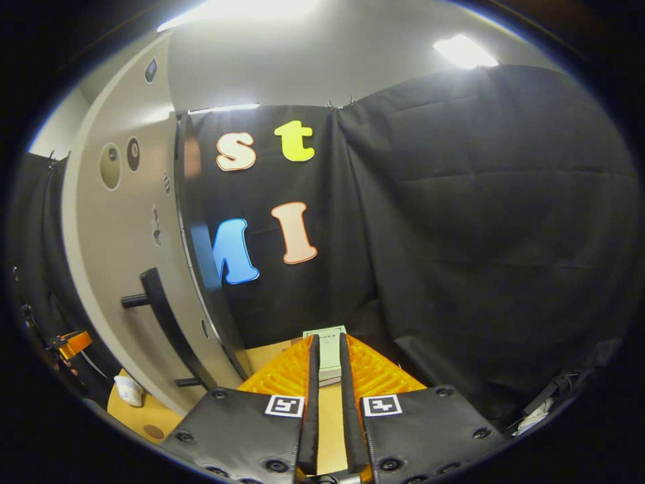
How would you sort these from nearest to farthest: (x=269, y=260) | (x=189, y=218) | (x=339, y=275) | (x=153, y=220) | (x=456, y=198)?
1. (x=153, y=220)
2. (x=189, y=218)
3. (x=456, y=198)
4. (x=269, y=260)
5. (x=339, y=275)

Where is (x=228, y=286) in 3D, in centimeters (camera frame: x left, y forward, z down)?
(40.3, 83.6, 21.0)

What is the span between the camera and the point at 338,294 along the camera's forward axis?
1.102m

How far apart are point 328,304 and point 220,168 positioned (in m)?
0.926

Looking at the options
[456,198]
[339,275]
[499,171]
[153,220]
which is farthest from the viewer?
[339,275]

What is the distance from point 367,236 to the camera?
3.311 ft

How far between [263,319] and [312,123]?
1.198 meters

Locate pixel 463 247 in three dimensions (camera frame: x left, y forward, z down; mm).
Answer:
(-516, 669, 21)

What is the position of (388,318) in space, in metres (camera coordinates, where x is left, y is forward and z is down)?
(-0.323, 0.955, 0.426)

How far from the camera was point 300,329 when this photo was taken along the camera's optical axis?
101.4 centimetres

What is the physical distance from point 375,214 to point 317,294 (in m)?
0.531

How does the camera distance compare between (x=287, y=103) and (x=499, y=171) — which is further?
(x=287, y=103)

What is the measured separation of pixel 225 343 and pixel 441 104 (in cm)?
115.6

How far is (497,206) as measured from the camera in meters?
0.541

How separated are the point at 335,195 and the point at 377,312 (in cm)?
71.3

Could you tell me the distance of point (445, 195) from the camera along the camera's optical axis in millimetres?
693

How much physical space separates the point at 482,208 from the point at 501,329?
51.8cm

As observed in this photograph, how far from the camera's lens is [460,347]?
66.9cm

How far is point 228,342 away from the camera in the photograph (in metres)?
0.433

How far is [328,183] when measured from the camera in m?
1.076

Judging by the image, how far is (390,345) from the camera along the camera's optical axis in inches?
39.69

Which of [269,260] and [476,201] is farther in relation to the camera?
[269,260]
